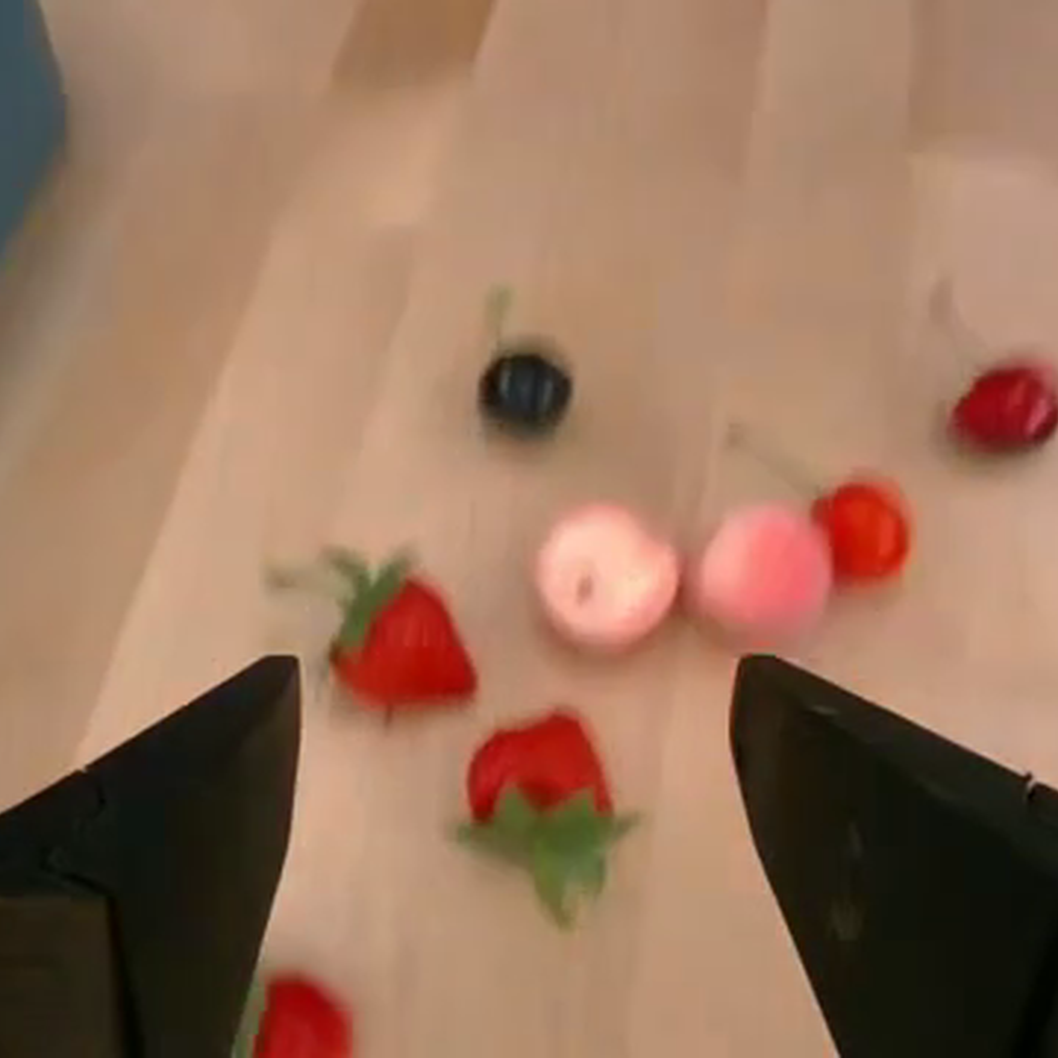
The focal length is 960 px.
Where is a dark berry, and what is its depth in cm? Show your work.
Pixel: (527, 380)
Endpoints: (480, 389), (571, 389)
Apparent size = 571 − 480 = 91 px
Real size ≈ 2.4 cm
Depth = focal length × real size ÷ apparent size = 960 × 2.4 ÷ 91 = 25.3 cm
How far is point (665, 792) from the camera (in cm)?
22.2
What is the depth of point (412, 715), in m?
0.235
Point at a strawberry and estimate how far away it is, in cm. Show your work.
Pixel: (548, 824)
Endpoints: (480, 745), (607, 854)
Apparent size = √((607 − 480)² + (854 − 745)²) = 167 px
Real size ≈ 3.5 cm
Depth = focal length × real size ÷ apparent size = 960 × 3.5 ÷ 167 = 20.1 cm
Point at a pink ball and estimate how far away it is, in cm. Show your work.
Pixel: (762, 577)
Endpoints: (695, 574), (830, 574)
Apparent size = 830 − 695 = 135 px
Real size ≈ 3.1 cm
Depth = focal length × real size ÷ apparent size = 960 × 3.1 ÷ 135 = 22.0 cm
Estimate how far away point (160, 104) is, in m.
0.329
